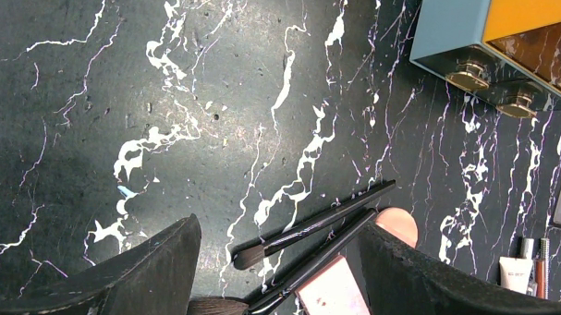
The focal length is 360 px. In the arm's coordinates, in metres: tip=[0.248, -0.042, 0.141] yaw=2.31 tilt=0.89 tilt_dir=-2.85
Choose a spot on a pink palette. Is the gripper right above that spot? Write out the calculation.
Pink palette: pixel (332, 301)
Going straight down, the gripper lands at: (196, 190)
Offset right in the image ~ 0.113 m
Offset up in the image ~ -0.102 m
Image right, in the arm's axes = (cos(yaw), sin(yaw)) = (cos(2.31), sin(2.31)) = (-0.674, 0.739)
Image up, in the arm's axes = (-sin(yaw), cos(yaw)) = (-0.739, -0.674)
Move = offset right * image right + offset up * image up = 0.113 * (-0.674, 0.739) + (-0.102) * (-0.739, -0.674) = (-0.001, 0.152) m
Target = tip + move = (0.248, -0.042) + (-0.001, 0.152) = (0.247, 0.110) m
Length of the move = sqrt((-0.001)**2 + 0.152**2) = 0.152 m
Lined up (within 0.02 m)? 0.152 >= 0.02, so no
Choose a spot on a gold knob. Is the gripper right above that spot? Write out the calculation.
Gold knob: pixel (468, 75)
Going straight down, the gripper lands at: (196, 190)
Offset right in the image ~ 0.224 m
Offset up in the image ~ 0.094 m
Image right, in the arm's axes = (cos(yaw), sin(yaw)) = (cos(2.31), sin(2.31)) = (-0.674, 0.739)
Image up, in the arm's axes = (-sin(yaw), cos(yaw)) = (-0.739, -0.674)
Move = offset right * image right + offset up * image up = 0.224 * (-0.674, 0.739) + 0.094 * (-0.739, -0.674) = (-0.220, 0.102) m
Target = tip + move = (0.248, -0.042) + (-0.220, 0.102) = (0.028, 0.060) m
Length of the move = sqrt((-0.220)**2 + 0.102**2) = 0.242 m
Lined up (within 0.02 m)? 0.242 >= 0.02, so no
